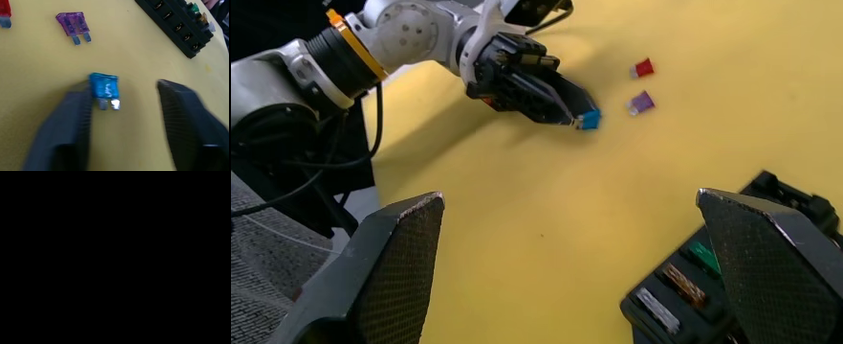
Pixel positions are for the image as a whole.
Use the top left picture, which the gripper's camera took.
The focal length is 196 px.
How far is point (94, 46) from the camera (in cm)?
12.0
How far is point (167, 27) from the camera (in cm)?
20.9
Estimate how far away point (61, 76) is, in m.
0.095
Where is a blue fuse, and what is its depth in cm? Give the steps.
Location: (103, 87)
Edge pixels: (103, 74), (106, 109)
Size in pixels = sqrt((106 - 103)**2 + (109 - 74)**2) = 35 px
Real size ~ 1.9 cm
Depth = focal length * real size / size in pixels = 196 * 1.9 / 35 = 10.6 cm
